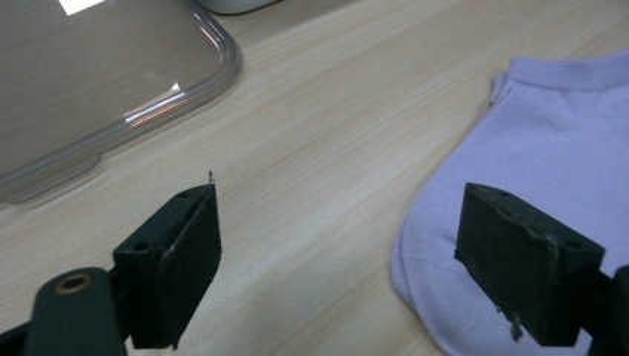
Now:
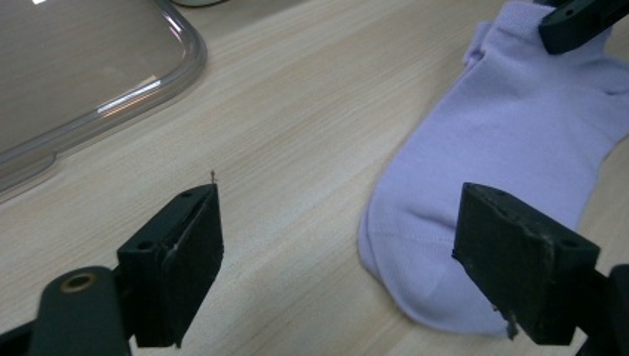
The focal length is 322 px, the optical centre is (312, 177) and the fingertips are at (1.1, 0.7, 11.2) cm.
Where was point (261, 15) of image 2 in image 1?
[295, 22]
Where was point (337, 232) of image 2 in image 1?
[372, 237]
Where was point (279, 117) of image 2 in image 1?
[313, 122]
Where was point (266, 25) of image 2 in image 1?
[299, 32]
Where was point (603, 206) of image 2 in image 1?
out of view
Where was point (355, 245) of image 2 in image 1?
[390, 251]
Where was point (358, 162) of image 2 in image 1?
[393, 167]
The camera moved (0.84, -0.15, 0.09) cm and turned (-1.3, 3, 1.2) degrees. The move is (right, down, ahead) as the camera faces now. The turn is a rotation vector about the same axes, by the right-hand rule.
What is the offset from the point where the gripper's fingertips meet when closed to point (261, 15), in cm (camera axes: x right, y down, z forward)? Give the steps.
In image 1: (295, 22)
Lens distortion: small
With the camera's turn undone = (295, 22) rotated by (1.3, -3, -1.2) degrees = (274, 13)
Disparity in x = 274 - 261 = 13 px
Pixels from centre = 274 - 312 = -38 px
Depth = (focal length × move right - pixels from centre × move ahead) / disparity = (322 × 0.84 - (-38) × 0.09) / 13 = (270.48 - (-3.42)) / 13 = 273.9 / 13 = 21.1 cm
Right of the camera = (x - centre x) × depth / focal length = (261 - 312) × 21.1 / 322 = -3.3 cm
Down from the camera = (y - centre y) × depth / focal length = (15 - 177) × 21.1 / 322 = -10.6 cm
From the fingertips = (right, down, depth) - fingertips = (-3.3, -10.6, 21.1) - (1.1, 0.7, 11.2) = (-4.4, -11.3, 9.9) cm
Is that point where the fingertips would close? no
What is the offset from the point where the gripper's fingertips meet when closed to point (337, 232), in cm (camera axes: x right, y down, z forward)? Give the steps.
In image 1: (372, 237)
Lens distortion: small
With the camera's turn undone = (372, 237) rotated by (1.3, -3, -1.2) degrees = (356, 228)
Disparity in x = 356 - 337 = 19 px
Pixels from centre = 356 - 312 = 44 px
Depth = (focal length × move right - pixels from centre × move ahead) / disparity = (322 × 0.84 - 44 × 0.09) / 19 = (270.48 - 3.96) / 19 = 266.52 / 19 = 14.0 cm
Right of the camera = (x - centre x) × depth / focal length = (337 - 312) × 14.0 / 322 = 1.1 cm
Down from the camera = (y - centre y) × depth / focal length = (232 - 177) × 14.0 / 322 = 2.4 cm
From the fingertips = (right, down, depth) - fingertips = (1.1, 2.4, 14.0) - (1.1, 0.7, 11.2) = (0.0, 1.7, 2.8) cm
Is that point where the fingertips would close? no
